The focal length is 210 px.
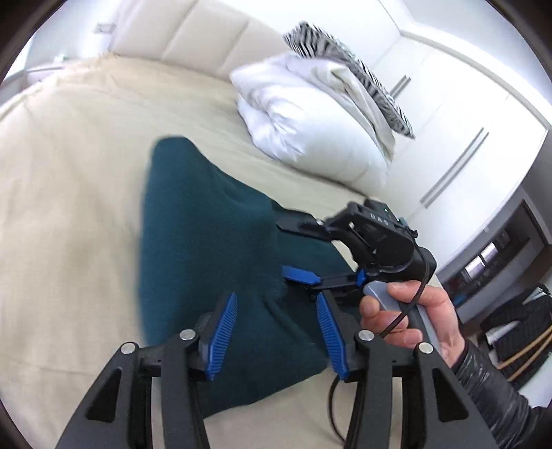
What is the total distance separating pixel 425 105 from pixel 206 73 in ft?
6.120

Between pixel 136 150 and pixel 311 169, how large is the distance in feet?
1.492

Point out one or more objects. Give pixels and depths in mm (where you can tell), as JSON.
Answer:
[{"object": "rolled white duvet", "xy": [311, 117], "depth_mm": 457}, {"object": "cream bedspread", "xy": [69, 193]}, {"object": "dark teal knitted sweater", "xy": [214, 249]}, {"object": "zebra-print pillow", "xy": [368, 80], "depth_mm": 468}]

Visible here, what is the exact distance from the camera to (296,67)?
0.528 meters

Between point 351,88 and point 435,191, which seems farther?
point 435,191

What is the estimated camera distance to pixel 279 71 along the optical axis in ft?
1.724

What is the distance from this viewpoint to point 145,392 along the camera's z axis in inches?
2.07

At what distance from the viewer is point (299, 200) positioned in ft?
1.395

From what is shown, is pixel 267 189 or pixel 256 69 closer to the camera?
pixel 267 189

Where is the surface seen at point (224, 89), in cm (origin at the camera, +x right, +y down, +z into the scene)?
(-29.6, -86.1, 97.8)

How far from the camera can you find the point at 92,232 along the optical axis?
138 mm

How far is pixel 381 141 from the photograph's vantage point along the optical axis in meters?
0.670

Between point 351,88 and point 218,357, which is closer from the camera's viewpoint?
point 218,357

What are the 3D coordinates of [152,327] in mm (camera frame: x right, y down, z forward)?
(-87, 62, 123)

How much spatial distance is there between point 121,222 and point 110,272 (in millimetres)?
56

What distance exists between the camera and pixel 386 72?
4.933ft

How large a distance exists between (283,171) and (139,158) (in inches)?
13.27

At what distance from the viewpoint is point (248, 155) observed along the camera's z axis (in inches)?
17.47
